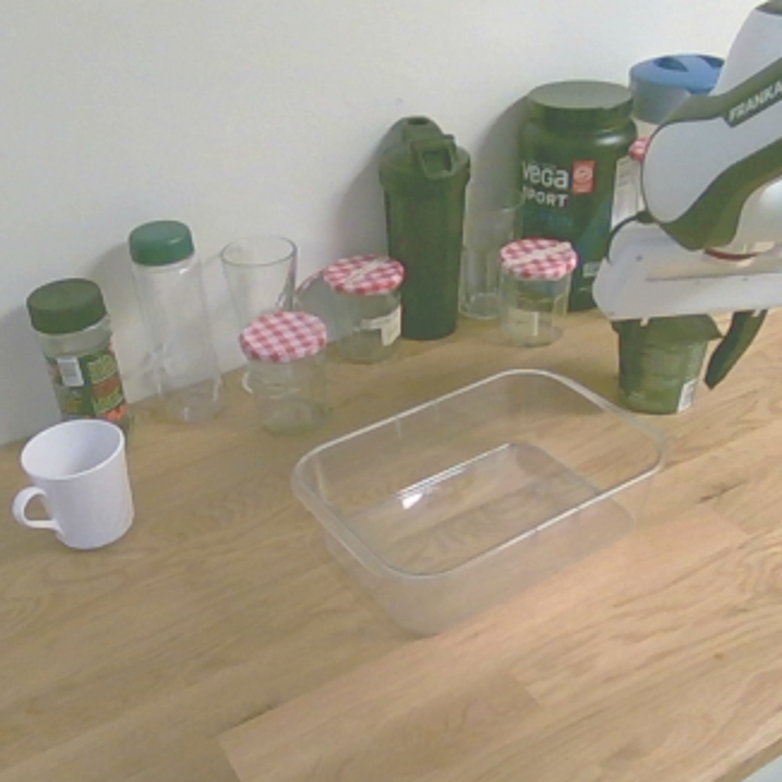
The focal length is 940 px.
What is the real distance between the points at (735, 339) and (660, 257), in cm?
14.1
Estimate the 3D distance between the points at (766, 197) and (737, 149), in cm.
4.7
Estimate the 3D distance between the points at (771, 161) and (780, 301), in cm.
30.9
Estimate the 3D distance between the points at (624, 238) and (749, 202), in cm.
17.9
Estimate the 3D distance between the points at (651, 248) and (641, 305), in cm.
5.6
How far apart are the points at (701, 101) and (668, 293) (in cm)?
22.0
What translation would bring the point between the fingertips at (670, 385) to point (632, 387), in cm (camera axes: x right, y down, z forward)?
-4.3, 0.4, -2.1
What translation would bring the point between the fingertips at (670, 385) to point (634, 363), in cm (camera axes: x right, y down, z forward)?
-4.7, -1.6, -4.2
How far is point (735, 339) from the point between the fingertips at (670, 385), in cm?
7.2
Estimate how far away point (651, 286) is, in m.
0.79
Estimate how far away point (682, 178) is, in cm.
60.6
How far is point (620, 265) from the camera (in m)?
0.77
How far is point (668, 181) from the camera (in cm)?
61.6
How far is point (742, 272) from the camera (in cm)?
79.6
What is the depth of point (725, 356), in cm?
87.3
